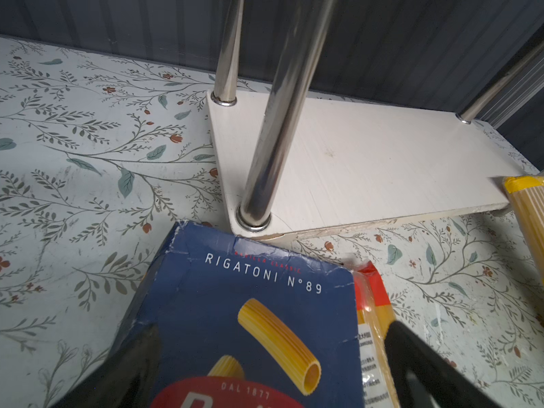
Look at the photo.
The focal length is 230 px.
What's the depth of the chrome leg at (310, 24) in this frame (centimetres)? Just the number. -> 9.1
Q: how far are the fingertips from the spaghetti box at (251, 309) (centimetres)? Just the number. -> 6.0
How far sideways must you move the gripper to be aligned with the chrome leg at (310, 24) (centimetres)? Just the number. Count right as positive. -> 1.6
Teleop question: on the wrist feed, do I drive up or down to aim at the chrome leg at (310, 24)? -> up
